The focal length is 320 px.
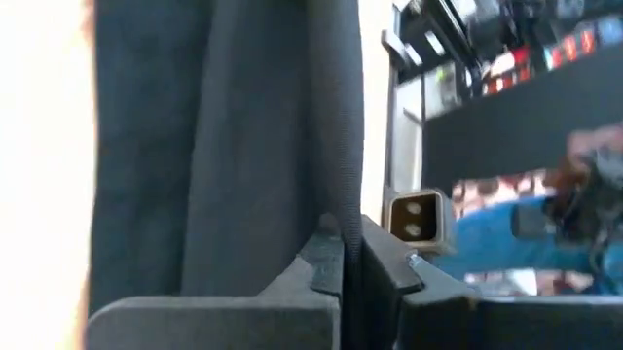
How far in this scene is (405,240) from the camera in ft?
0.803

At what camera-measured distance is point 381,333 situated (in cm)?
6.9

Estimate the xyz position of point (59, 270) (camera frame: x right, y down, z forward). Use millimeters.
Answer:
(-93, 34, 114)

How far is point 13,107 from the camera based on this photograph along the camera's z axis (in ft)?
0.374

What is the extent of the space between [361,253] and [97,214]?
0.110 m

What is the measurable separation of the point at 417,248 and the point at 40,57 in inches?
9.52

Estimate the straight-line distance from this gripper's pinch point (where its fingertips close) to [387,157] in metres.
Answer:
0.209

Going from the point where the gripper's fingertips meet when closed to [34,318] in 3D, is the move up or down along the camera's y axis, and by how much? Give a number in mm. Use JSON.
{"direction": "down", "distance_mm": 29}

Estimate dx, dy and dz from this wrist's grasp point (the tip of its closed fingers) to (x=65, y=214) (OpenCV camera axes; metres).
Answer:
(-0.105, -0.005, 0.009)

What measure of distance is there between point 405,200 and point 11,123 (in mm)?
232

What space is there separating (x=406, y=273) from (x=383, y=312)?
0.010 m

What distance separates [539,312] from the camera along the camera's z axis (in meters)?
0.035

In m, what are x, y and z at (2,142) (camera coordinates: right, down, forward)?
(-0.110, -0.013, 0.110)

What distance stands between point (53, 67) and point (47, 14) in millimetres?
23

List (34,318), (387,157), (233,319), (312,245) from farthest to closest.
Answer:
(387,157), (34,318), (312,245), (233,319)

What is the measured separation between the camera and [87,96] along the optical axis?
131mm

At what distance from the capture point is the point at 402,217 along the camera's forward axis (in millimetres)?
249

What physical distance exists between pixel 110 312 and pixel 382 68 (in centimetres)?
34.4

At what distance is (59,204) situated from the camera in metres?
0.118

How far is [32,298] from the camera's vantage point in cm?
10.7

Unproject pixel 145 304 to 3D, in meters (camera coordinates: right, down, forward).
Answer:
(-0.019, 0.014, 0.035)

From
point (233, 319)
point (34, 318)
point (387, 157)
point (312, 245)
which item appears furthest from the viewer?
point (387, 157)

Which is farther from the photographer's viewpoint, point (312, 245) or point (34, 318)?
point (34, 318)

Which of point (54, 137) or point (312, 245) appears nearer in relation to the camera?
point (312, 245)

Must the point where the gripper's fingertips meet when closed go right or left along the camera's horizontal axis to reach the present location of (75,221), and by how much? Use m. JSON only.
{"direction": "left", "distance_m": 0.103}

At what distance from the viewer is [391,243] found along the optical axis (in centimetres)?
8.0
